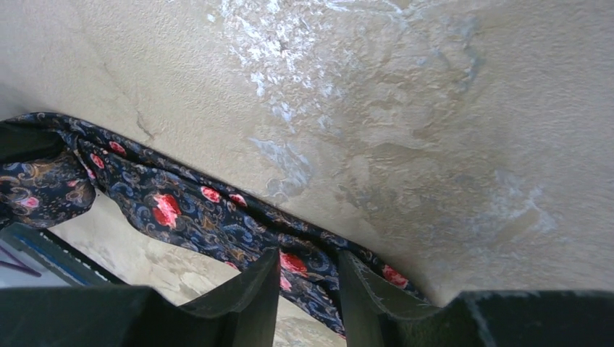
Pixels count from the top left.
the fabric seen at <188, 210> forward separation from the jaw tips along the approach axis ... 39 millimeters.
